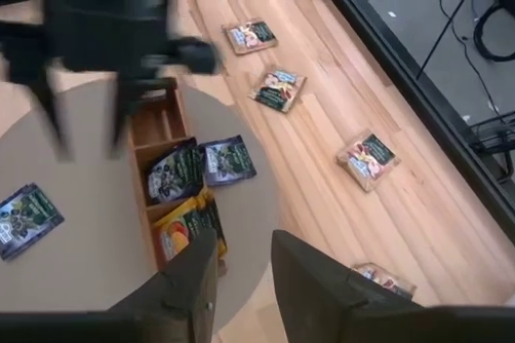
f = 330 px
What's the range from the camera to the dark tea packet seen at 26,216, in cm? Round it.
around 39 cm
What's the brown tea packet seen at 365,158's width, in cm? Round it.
around 6 cm
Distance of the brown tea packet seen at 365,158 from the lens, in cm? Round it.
around 45 cm
